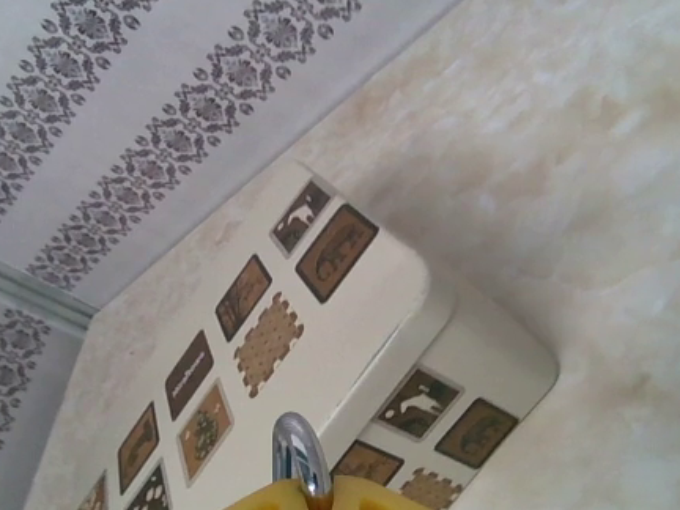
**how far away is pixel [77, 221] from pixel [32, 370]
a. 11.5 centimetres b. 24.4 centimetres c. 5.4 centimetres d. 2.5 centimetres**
b

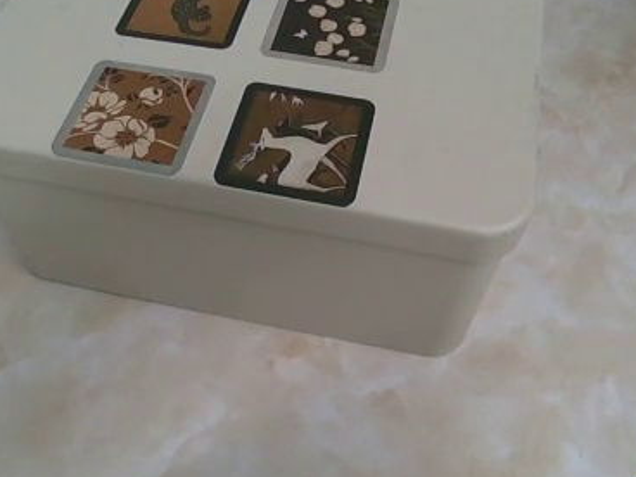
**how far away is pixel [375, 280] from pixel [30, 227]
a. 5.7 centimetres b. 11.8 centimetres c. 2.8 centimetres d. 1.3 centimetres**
b

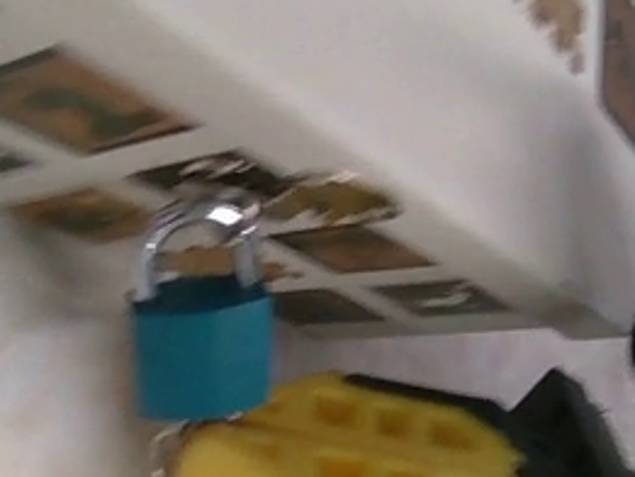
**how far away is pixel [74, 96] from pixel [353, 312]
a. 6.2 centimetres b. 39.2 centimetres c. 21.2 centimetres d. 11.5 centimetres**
d

